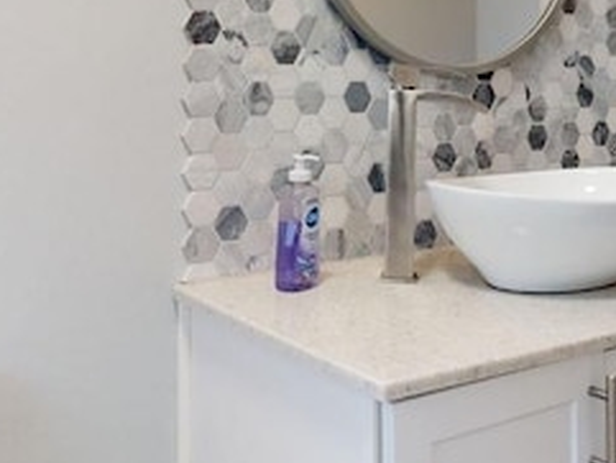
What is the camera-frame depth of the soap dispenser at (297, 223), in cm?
122.8
